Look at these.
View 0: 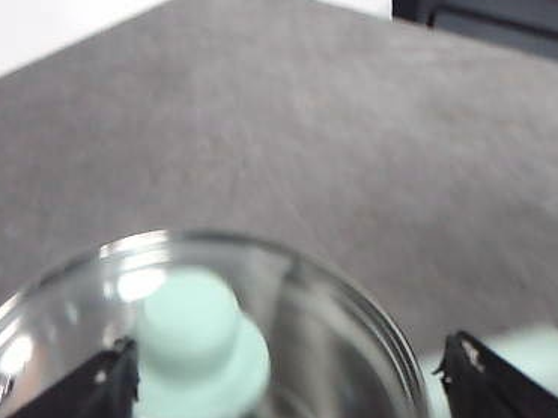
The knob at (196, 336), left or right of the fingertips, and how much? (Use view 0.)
Left 3.0 centimetres
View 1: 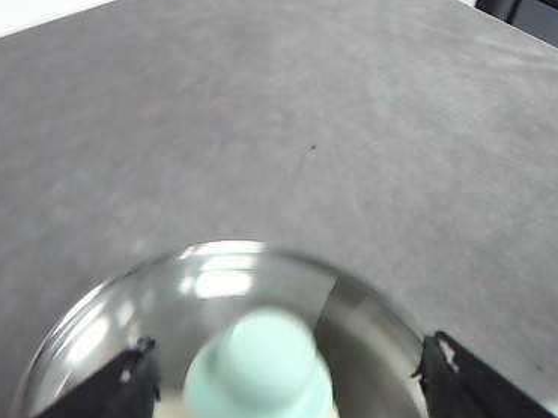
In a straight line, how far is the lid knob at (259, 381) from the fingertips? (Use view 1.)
Roughly 9.1 centimetres
